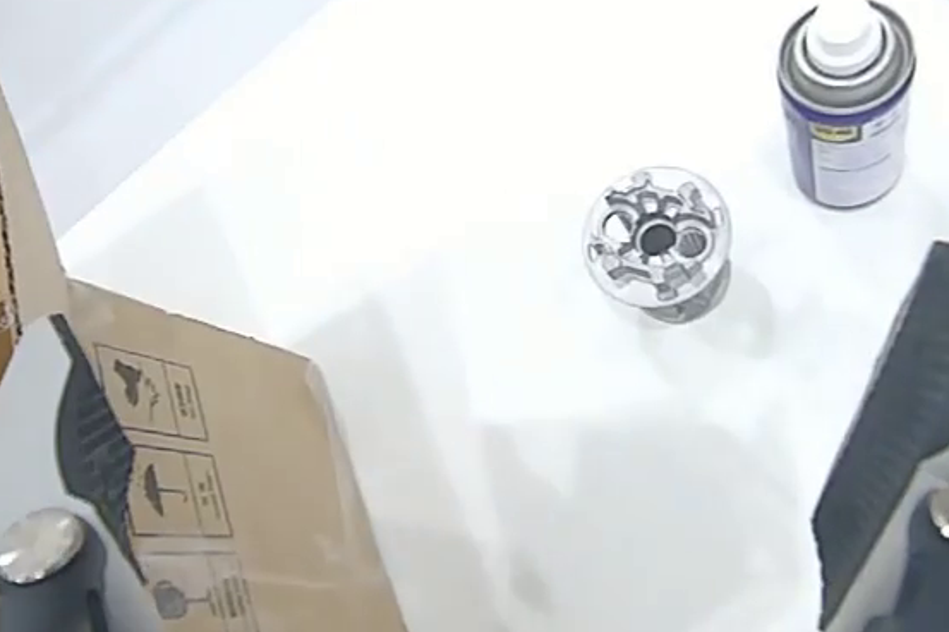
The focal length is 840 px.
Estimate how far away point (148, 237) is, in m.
0.50
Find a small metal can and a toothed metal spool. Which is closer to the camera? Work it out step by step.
Small metal can: at (848, 54), depth ≈ 27.0 cm
Toothed metal spool: at (658, 230), depth ≈ 32.8 cm
Depths: 27.0 < 32.8
Answer: small metal can
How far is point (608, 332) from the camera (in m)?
0.38
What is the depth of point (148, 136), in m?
1.47
